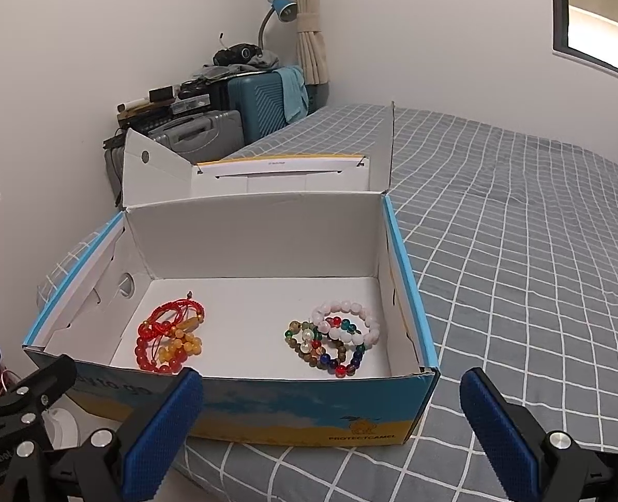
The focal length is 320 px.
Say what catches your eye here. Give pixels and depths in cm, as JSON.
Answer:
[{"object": "bed", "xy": [507, 268], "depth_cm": 41.6}]

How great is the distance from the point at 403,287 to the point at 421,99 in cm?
121.1

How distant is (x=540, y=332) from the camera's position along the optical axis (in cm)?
30.1

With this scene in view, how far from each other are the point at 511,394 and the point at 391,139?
1.009 feet

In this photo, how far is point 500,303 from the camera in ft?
1.154

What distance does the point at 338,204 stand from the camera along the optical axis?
0.358m

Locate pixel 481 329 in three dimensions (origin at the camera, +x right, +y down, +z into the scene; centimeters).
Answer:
(19.7, 8.7, 32.0)

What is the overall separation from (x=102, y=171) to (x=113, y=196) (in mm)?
102

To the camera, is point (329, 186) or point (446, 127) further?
point (446, 127)

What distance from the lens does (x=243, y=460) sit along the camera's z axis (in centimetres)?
22.9

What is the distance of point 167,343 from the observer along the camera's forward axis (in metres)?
0.333

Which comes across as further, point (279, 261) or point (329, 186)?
point (329, 186)

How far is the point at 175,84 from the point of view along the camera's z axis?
1.030m

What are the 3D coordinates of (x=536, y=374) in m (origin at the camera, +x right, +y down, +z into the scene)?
(0.241, 0.127, 0.257)

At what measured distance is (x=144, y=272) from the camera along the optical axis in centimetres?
41.8

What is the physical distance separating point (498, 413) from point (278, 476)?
8.47 inches

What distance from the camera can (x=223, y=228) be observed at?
385 millimetres
